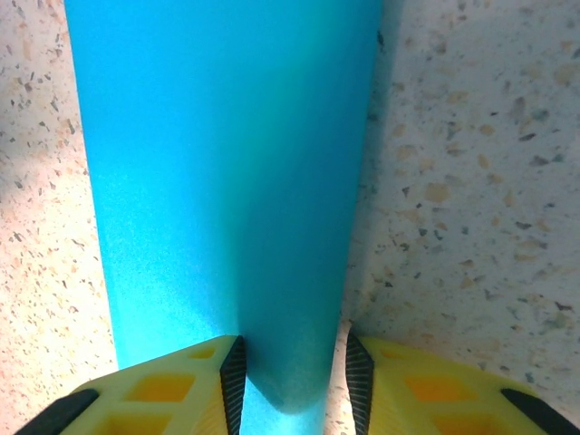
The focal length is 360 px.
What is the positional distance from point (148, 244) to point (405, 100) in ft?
0.278

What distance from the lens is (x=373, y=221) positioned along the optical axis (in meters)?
0.079

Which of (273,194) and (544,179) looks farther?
(273,194)

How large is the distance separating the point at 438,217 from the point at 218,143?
0.175 feet

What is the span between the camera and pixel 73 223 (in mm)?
128

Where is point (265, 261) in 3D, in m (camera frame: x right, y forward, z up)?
(-0.007, 0.092, -0.010)

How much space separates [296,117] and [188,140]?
31 mm

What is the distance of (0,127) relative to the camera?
0.418ft

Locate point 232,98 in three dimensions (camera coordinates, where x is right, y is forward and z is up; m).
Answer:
(-0.014, 0.081, 0.028)

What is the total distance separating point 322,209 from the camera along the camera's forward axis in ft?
0.266

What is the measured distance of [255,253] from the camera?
9.2cm

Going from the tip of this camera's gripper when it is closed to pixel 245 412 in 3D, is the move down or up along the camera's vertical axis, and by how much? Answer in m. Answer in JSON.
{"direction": "down", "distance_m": 0.028}

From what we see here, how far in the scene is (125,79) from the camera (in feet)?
0.308

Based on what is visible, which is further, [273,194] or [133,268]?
[133,268]

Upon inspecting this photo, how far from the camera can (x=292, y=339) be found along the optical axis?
9.6cm

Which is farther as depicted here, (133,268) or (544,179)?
(133,268)

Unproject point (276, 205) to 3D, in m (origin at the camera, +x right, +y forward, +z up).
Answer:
(-0.003, 0.085, 0.004)

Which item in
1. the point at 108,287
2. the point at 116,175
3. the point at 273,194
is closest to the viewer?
the point at 273,194

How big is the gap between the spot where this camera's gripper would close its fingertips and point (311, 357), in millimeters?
6

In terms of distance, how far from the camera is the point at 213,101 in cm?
8.4

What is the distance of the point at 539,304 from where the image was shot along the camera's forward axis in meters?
0.070

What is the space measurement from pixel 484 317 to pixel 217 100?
3.03 inches

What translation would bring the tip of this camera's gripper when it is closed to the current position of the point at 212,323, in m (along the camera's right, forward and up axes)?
(-0.025, 0.014, 0.004)

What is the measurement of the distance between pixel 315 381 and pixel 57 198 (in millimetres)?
109

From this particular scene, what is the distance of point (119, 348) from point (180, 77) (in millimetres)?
110

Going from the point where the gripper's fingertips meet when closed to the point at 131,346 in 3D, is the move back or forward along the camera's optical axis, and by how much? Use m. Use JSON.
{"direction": "forward", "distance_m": 0.041}

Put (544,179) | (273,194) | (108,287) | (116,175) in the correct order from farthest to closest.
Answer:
(108,287)
(116,175)
(273,194)
(544,179)
